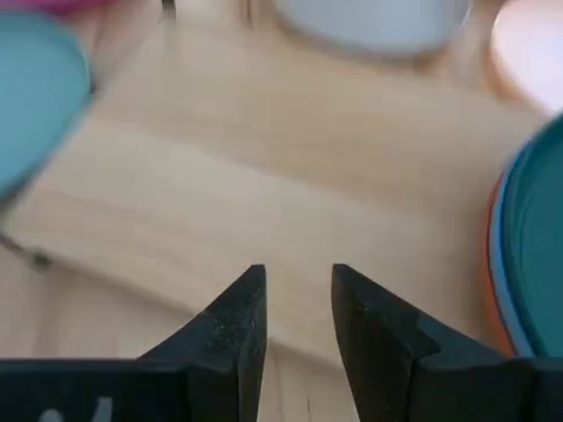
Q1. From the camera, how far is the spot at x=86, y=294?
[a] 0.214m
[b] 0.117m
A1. a

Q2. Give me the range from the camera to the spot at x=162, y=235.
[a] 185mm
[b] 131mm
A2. a

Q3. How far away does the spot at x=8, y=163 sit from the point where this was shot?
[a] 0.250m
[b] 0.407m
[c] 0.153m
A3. a

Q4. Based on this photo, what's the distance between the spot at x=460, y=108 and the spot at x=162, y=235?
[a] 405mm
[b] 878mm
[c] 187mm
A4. c

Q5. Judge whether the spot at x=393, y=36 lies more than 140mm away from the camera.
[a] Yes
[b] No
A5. a

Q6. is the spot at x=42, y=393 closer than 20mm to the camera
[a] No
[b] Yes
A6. a

